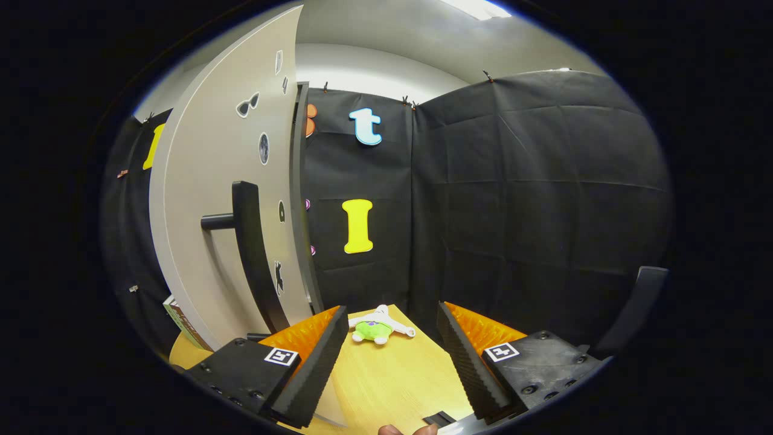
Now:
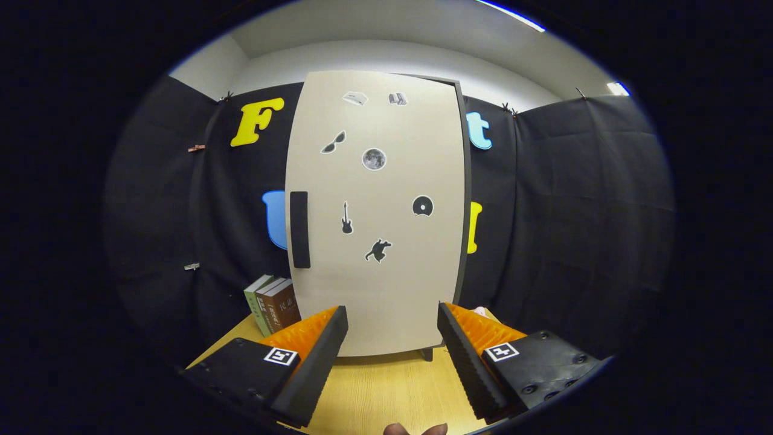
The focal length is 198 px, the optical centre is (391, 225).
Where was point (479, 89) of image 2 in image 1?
[378, 84]
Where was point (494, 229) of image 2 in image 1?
[391, 224]
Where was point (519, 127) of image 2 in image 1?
[417, 118]
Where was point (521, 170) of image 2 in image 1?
[416, 162]
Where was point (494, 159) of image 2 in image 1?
[385, 153]
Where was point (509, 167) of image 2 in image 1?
[404, 159]
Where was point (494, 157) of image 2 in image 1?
[385, 152]
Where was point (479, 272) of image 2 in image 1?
[385, 269]
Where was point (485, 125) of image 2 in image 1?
[376, 121]
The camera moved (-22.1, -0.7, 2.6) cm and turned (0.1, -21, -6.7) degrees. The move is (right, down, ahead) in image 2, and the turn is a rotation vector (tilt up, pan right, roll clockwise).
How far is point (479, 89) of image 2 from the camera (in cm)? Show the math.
In image 1: (378, 84)
Lens distortion: too large to triangulate
Depth by eye ≈ 104.5 cm
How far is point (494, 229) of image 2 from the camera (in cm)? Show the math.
In image 1: (391, 224)
Lens distortion: too large to triangulate
Depth by eye ≈ 118.7 cm
